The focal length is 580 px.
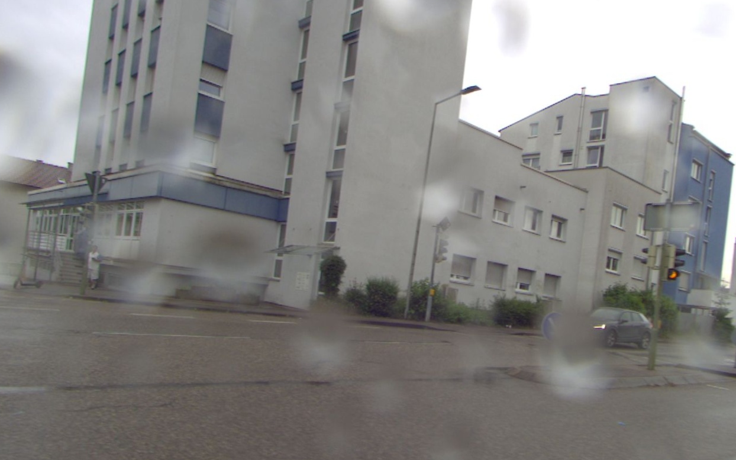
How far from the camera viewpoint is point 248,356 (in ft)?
32.1

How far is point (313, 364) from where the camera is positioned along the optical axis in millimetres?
9678

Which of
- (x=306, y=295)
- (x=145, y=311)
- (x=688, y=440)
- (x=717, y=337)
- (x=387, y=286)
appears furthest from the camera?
(x=717, y=337)

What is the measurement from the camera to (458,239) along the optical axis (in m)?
28.0

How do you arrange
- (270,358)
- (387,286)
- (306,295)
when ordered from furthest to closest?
(306,295) → (387,286) → (270,358)

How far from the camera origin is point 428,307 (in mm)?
22323

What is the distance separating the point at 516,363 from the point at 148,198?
56.4 feet

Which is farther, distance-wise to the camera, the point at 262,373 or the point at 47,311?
the point at 47,311

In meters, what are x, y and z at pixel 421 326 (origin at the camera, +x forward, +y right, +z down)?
(20.00, 1.89, 3.22)

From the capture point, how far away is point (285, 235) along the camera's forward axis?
27591mm

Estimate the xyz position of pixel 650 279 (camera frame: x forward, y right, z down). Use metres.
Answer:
(38.57, 19.35, 3.23)

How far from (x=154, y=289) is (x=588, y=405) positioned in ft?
63.9

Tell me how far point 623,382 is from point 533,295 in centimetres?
2111

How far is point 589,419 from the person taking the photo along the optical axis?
754cm

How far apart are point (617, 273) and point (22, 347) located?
1361 inches

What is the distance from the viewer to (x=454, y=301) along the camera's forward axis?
905 inches

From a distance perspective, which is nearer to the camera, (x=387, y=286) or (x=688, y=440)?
(x=688, y=440)

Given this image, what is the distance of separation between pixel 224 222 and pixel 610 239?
23.0m

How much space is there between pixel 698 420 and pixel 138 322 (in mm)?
10958

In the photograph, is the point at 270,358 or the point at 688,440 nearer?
the point at 688,440

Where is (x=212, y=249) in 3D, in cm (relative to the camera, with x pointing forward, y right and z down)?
(2141, -554, 71)

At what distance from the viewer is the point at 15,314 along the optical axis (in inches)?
459

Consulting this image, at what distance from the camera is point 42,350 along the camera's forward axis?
329 inches
